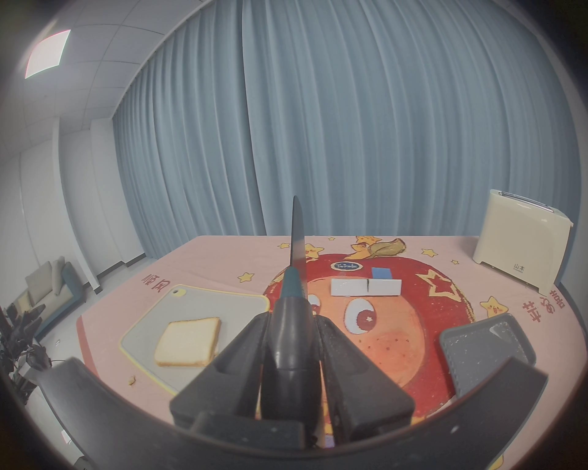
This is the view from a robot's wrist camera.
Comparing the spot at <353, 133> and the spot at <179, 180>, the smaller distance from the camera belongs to the spot at <353, 133>.
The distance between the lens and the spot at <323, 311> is twenty-three centimetres.
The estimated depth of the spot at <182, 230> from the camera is one hundred fifty-six centimetres.
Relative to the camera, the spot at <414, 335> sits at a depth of fifteen centimetres.
